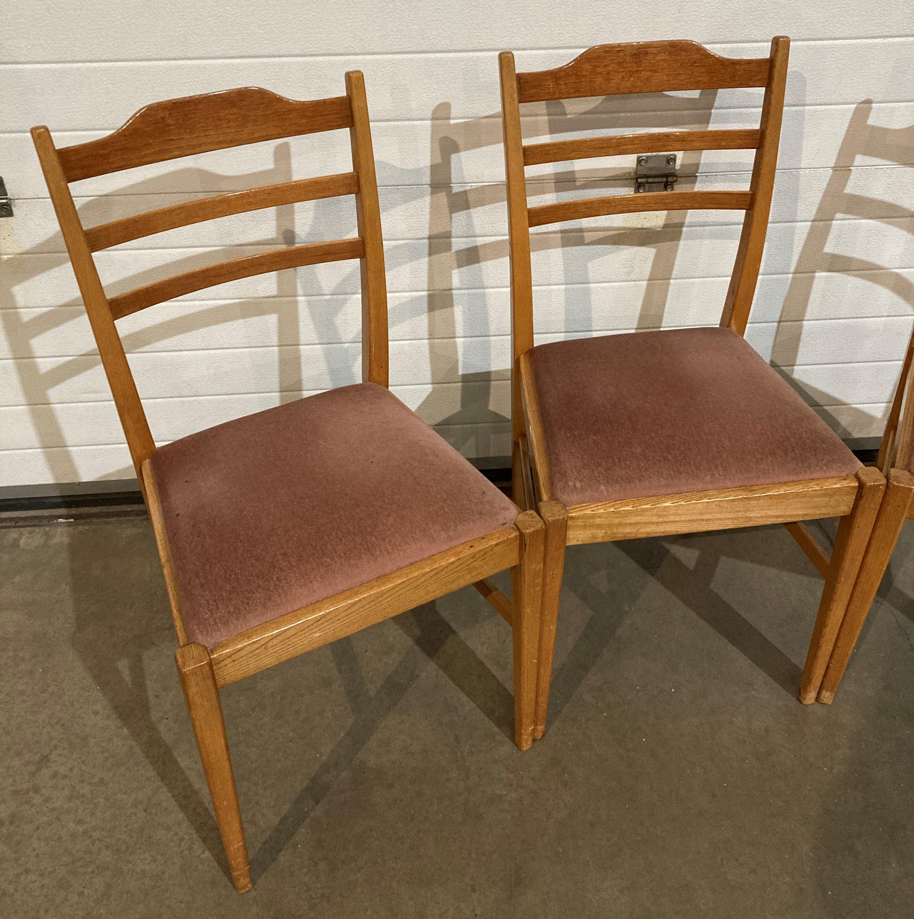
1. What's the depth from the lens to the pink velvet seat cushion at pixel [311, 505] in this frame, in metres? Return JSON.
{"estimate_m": 1.558}
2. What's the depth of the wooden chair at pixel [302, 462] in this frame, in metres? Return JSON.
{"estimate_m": 1.621}
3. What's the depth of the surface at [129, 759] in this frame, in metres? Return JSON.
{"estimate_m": 1.802}
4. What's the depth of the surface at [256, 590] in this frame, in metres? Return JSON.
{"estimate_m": 1.482}
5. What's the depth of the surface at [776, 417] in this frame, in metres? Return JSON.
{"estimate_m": 1.673}
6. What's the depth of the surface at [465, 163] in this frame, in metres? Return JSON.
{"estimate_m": 1.886}
